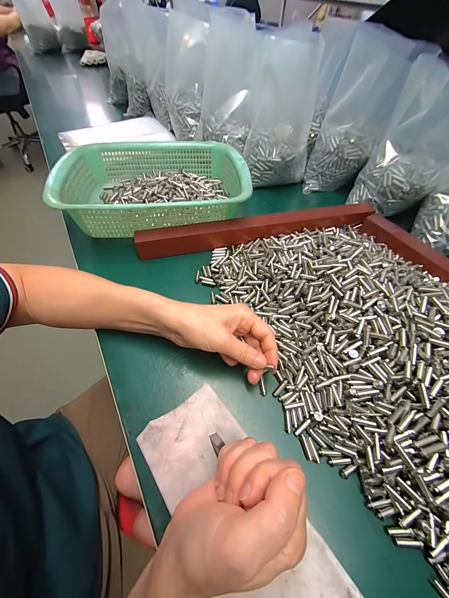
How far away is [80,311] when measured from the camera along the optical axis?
0.263 metres

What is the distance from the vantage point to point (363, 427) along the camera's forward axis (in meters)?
0.223

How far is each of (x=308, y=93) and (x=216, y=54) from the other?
0.743 feet

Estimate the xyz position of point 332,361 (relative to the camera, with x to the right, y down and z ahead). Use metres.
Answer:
(0.118, 0.067, 0.254)

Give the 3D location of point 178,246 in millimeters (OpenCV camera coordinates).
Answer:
(-72, -83, 357)

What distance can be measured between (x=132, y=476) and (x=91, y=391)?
0.187 m

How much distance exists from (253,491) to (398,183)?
0.461m

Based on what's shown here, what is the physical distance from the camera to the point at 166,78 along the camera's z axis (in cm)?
55.0

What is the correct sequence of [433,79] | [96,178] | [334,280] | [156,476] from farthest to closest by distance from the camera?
[96,178] → [433,79] → [334,280] → [156,476]

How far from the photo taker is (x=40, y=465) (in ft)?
0.944

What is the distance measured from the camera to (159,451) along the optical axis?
22.1cm

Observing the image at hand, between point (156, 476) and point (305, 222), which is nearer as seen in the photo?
point (156, 476)

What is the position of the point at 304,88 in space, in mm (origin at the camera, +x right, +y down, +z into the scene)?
(136, -358, 383)

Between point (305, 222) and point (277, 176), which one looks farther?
point (277, 176)

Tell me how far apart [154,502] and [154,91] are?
0.842 metres

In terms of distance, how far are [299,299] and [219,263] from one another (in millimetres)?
130

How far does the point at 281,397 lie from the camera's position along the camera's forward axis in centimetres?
25.0

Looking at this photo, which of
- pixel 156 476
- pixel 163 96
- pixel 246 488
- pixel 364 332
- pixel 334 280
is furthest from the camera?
pixel 163 96

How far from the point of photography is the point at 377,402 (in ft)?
0.730

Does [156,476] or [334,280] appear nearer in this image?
[156,476]

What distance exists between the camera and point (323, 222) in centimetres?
39.1

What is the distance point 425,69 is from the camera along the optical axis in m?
0.317

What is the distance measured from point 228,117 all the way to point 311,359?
0.504 metres
